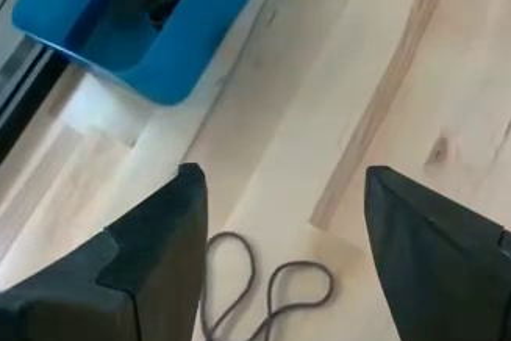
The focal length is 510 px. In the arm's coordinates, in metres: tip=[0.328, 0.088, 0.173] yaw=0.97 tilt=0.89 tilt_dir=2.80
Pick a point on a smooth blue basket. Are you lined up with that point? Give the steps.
Smooth blue basket: at (66, 14)
Spot straight below the gripper: (369, 297)
Error right in the image ≈ -0.197 m
Error up in the image ≈ 0.203 m
Image right, in the arm's axes = (cos(yaw), sin(yaw)) = (cos(0.97), sin(0.97)) = (0.565, 0.825)
Image up, in the arm's axes = (-sin(yaw), cos(yaw)) = (-0.825, 0.565)
Move = error right · image right + error up · image up = -0.197 · (0.565, 0.825) + 0.203 · (-0.825, 0.565) = (-0.279, -0.048) m
New position = tip + move = (0.328, 0.088) + (-0.279, -0.048) = (0.049, 0.040) m
Length of the move = √((-0.279)² + (-0.048)²) = 0.283 m
Lined up (within 0.02 m)? 0.283 ≥ 0.02, so no
